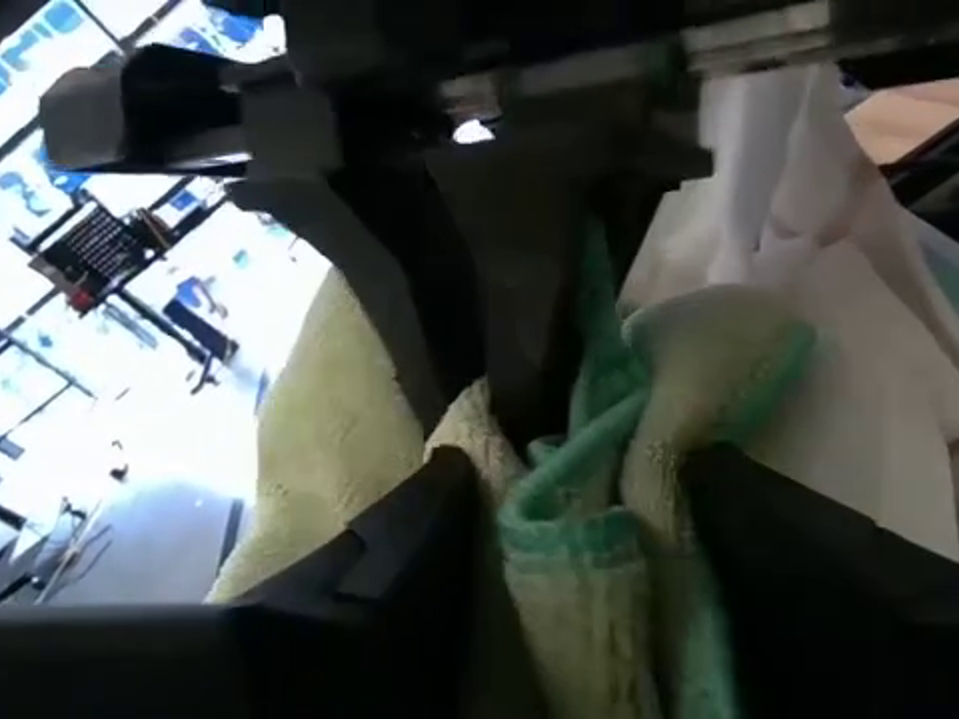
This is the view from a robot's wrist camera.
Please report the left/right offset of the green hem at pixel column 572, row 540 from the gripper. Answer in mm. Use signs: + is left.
+4
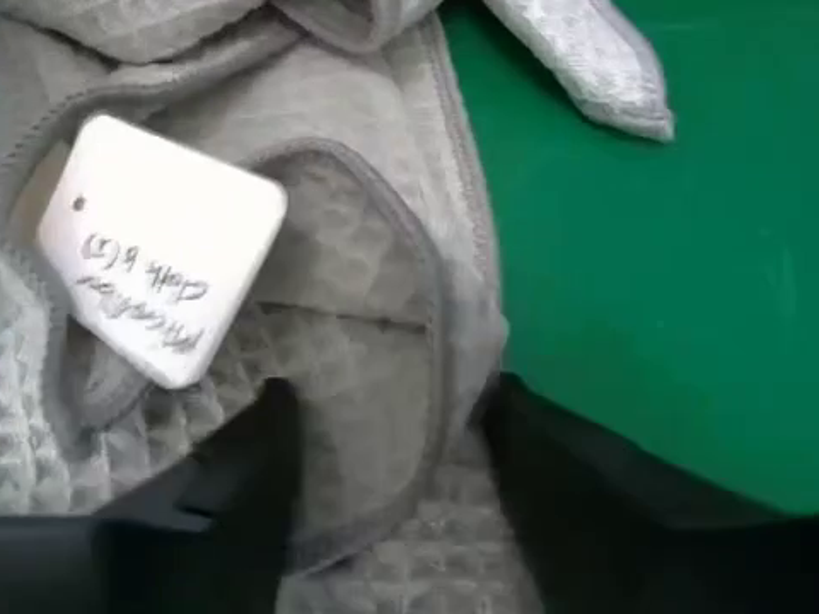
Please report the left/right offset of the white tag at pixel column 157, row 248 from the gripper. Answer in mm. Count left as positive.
+45
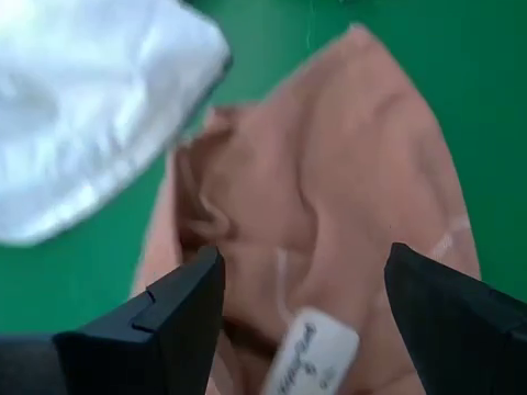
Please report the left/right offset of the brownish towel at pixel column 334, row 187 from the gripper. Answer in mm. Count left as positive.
-28
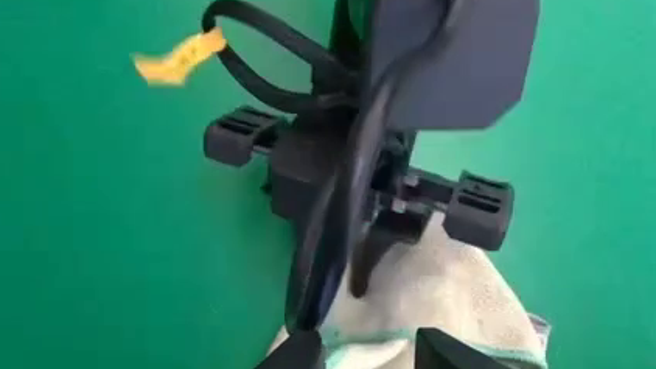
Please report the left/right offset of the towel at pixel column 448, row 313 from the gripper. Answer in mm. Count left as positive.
-65
